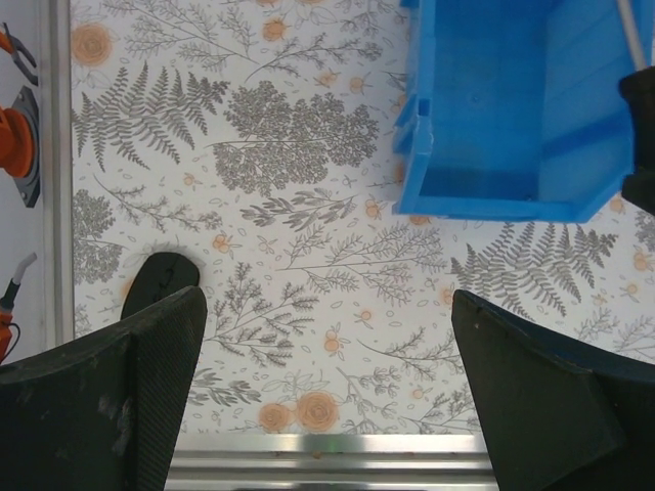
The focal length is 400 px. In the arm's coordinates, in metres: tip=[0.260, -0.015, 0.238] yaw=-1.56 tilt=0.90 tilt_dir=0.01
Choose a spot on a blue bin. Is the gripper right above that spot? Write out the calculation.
Blue bin: at (515, 125)
Going straight down, the gripper lands at: (331, 273)
Gap right in the image ≈ 0.173 m
Gap up in the image ≈ 0.138 m
Image right, in the arm's axes = (cos(yaw), sin(yaw)) = (cos(-1.56), sin(-1.56)) = (0.011, -1.000)
Image up, in the arm's axes = (-sin(yaw), cos(yaw)) = (1.000, 0.011)
Move = gap right × image right + gap up × image up = 0.173 × (0.011, -1.000) + 0.138 × (1.000, 0.011) = (0.140, -0.171) m
New position = tip + move = (0.260, -0.015) + (0.140, -0.171) = (0.400, -0.186) m
Distance to move = √(0.140² + (-0.171)²) = 0.221 m
Lined up (within 0.02 m)? 0.221 ≥ 0.02, so no
